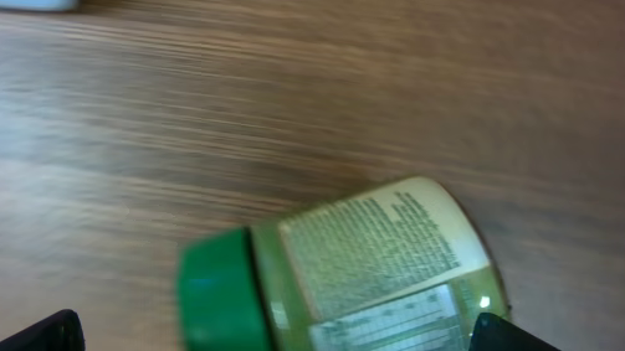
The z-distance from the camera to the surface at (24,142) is 16.0 cm.
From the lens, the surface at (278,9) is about 17.2 cm away.
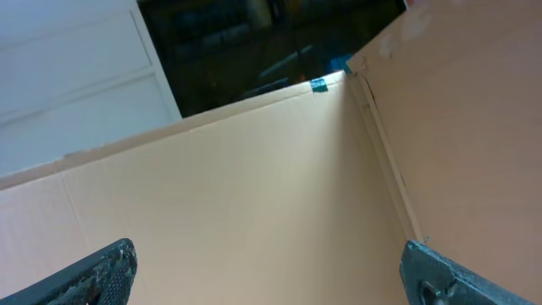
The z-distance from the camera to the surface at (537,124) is 45.1 cm.
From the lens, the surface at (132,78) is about 219.0 cm away.
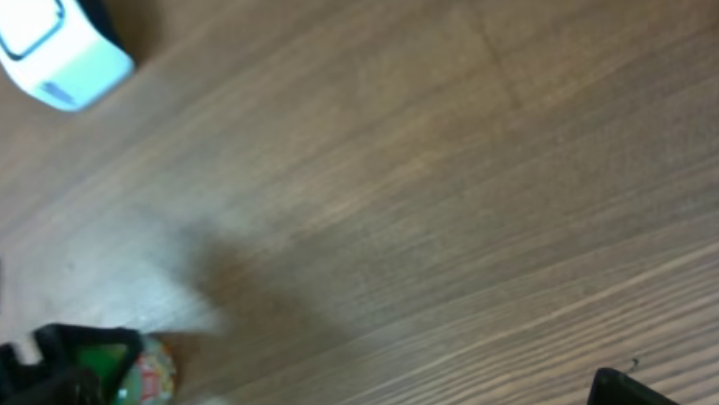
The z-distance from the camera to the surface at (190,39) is 44.3 cm.
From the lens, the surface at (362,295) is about 36.0 cm away.
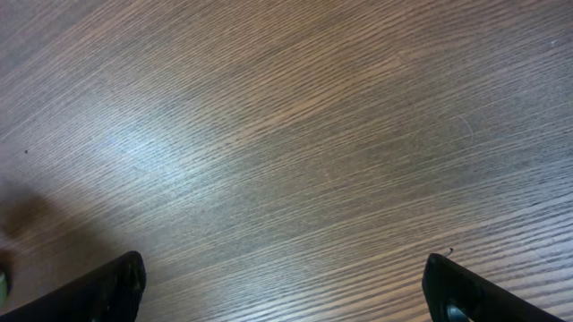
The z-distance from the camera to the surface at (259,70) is 21.8 cm.
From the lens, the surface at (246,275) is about 24.4 cm away.
